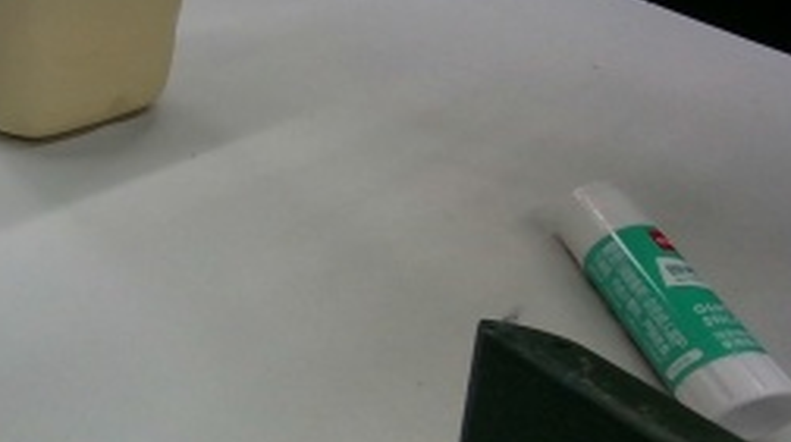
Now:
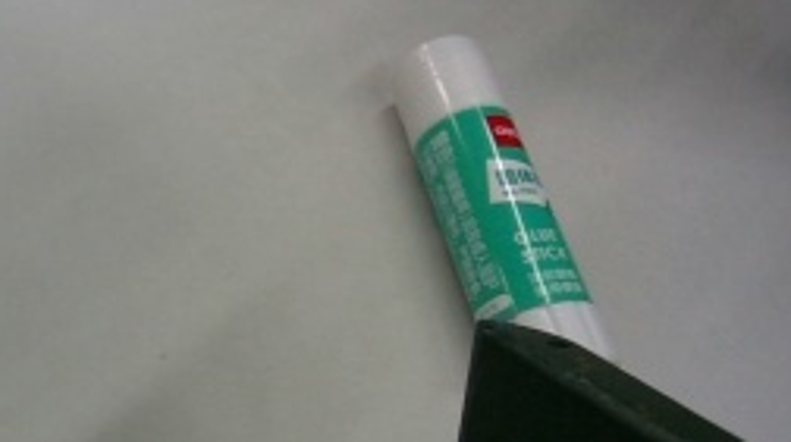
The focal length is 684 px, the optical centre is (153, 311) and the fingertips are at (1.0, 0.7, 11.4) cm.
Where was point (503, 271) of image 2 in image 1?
[690, 332]
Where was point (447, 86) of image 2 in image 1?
[604, 213]
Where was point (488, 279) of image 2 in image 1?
[677, 340]
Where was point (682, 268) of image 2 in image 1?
out of view
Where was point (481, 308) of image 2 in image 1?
[674, 363]
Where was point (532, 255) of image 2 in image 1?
[710, 321]
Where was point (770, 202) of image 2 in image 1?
out of view
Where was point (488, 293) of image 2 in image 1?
[678, 351]
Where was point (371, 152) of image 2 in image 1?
[544, 264]
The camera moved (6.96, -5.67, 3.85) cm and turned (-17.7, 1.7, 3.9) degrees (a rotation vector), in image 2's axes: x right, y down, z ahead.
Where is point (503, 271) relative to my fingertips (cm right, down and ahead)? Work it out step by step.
Same point in image 1: (690, 332)
Lens distortion: small
Corrected for the turn = (690, 332) rotated by (17.7, -1.7, -3.9) degrees = (675, 80)
Disparity in y = 80 − 271 = -191 px
Pixels from centre = 80 − 311 = -231 px
Depth = (focal length × move down − pixels from centre × move ahead) / disparity = (684 × (-5.67) − (-231) × 3.85) / (-191) = (-3878.28 − (-889.35)) / (-191) = -2988.93 / (-191) = 15.6 cm
Right of the camera = (x − centre x) × depth / focal length = (503 − 153) × 15.6 / 684 = 8.0 cm
Down from the camera = (y − centre y) × depth / focal length = (271 − 311) × 15.6 / 684 = -0.9 cm
From the fingertips = (right, down, depth) − fingertips = (8.0, -0.9, 15.6) − (1.0, 0.7, 11.4) = (7.0, -1.6, 4.2) cm
Between the fingers? no
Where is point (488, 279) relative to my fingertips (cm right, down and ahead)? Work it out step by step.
Same point in image 1: (677, 340)
Lens distortion: small
Corrected for the turn = (677, 340) rotated by (17.7, -1.7, -3.9) degrees = (661, 89)
Disparity in y = 89 − 279 = -190 px
Pixels from centre = 89 − 311 = -222 px
Depth = (focal length × move down − pixels from centre × move ahead) / disparity = (684 × (-5.67) − (-222) × 3.85) / (-190) = (-3878.28 − (-854.7)) / (-190) = -3023.58 / (-190) = 15.9 cm
Right of the camera = (x − centre x) × depth / focal length = (488 − 153) × 15.9 / 684 = 7.8 cm
Down from the camera = (y − centre y) × depth / focal length = (279 − 311) × 15.9 / 684 = -0.7 cm
From the fingertips = (right, down, depth) − fingertips = (7.8, -0.7, 15.9) − (1.0, 0.7, 11.4) = (6.8, -1.4, 4.5) cm
Between the fingers? no
